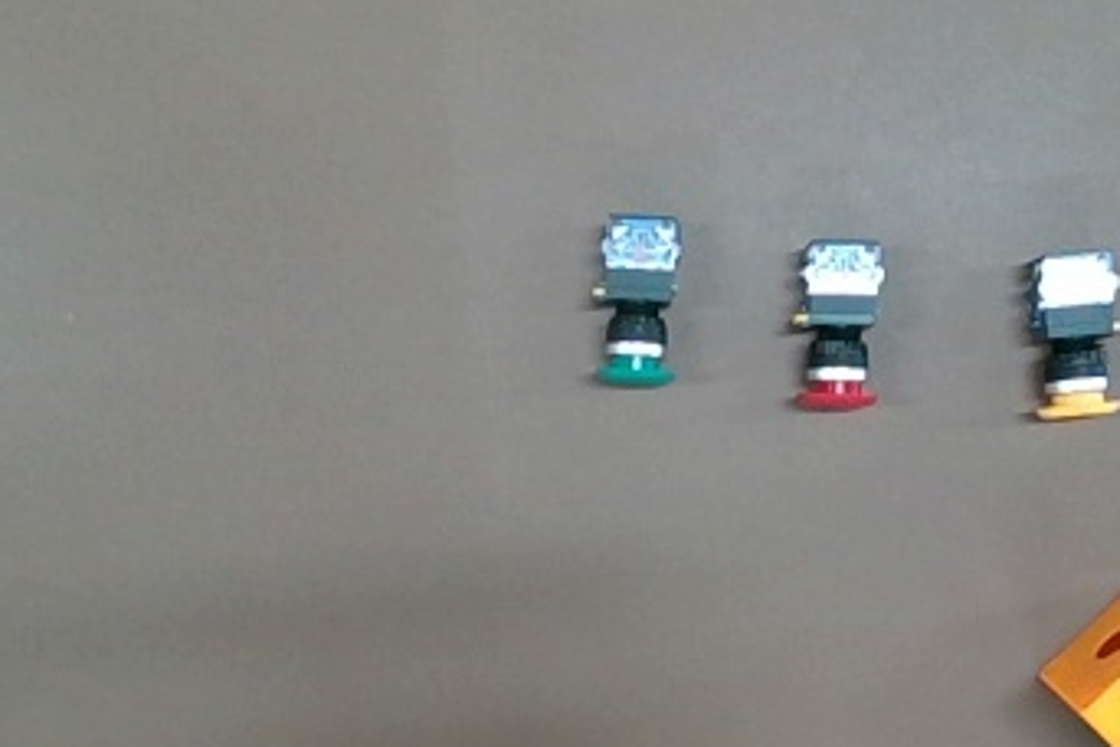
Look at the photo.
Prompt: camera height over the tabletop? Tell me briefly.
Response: The camera is 25.3 inches above the tabletop.

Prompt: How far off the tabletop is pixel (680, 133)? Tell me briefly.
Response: Measured up from the tabletop, pixel (680, 133) is at 0.0 inches.

